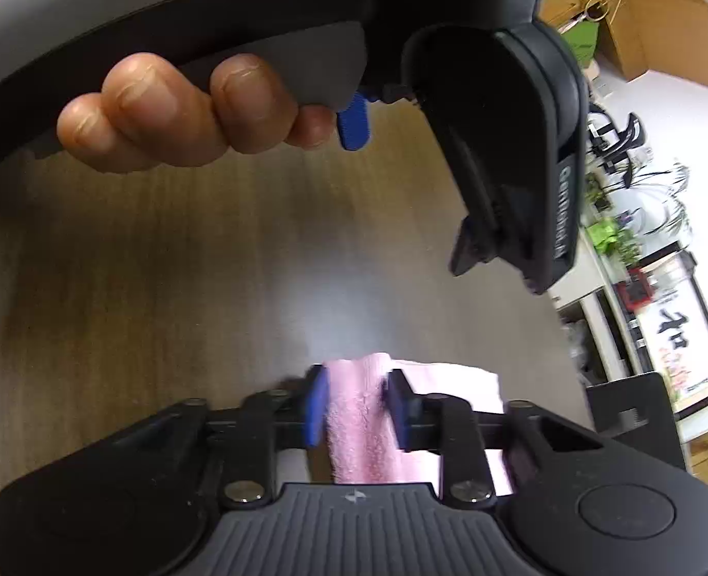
Q: Which is closest to the camera between the surface at [597, 183] and the pink towel near [366, 417]? Tell me briefly.
A: That would be the pink towel near [366, 417].
Q: How far apart, point to point, are the surface at [597, 183] and the pink towel near [366, 417]? Tell me briefly.
A: approx 1962 millimetres
Q: Could you work out the distance between the surface at [608, 151] and the surface at [239, 302]? Tell me briefly.
A: Straight line: 1510 millimetres.
Q: Which lies at the greater depth: the surface at [623, 301] or the surface at [608, 151]? Tell me briefly.
A: The more distant is the surface at [623, 301].
